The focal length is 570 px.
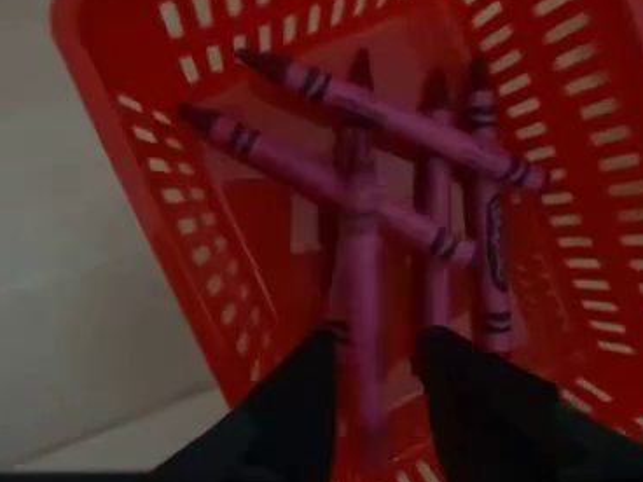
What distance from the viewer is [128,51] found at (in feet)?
0.389

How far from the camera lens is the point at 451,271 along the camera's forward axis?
0.166m

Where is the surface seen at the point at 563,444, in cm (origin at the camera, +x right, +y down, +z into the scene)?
(2.7, 2.2, 6.1)

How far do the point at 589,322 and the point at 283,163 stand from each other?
102 millimetres

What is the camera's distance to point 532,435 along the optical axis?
0.063 m

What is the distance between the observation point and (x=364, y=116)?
150 mm

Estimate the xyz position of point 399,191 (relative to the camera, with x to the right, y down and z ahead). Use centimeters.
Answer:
(2.3, -1.4, 16.4)

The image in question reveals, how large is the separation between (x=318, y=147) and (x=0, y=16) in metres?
0.092

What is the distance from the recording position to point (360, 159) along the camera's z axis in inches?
5.98

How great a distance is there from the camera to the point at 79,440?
163 millimetres

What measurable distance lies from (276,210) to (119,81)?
58 mm

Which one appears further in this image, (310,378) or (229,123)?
(229,123)

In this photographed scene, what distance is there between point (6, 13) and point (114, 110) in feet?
0.269

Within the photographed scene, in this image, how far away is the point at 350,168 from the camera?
154 millimetres

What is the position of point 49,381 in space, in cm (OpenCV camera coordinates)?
(-7.7, 4.0, 16.1)

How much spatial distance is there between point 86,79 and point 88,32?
11mm

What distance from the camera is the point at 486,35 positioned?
6.30 inches

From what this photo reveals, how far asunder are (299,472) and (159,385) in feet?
0.378

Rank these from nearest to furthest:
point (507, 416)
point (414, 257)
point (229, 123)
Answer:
point (507, 416), point (229, 123), point (414, 257)

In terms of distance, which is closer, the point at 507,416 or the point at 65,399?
the point at 507,416

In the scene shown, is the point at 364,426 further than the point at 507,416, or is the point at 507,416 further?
the point at 364,426

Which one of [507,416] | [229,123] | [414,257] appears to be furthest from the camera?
[414,257]

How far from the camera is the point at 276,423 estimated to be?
0.215 ft
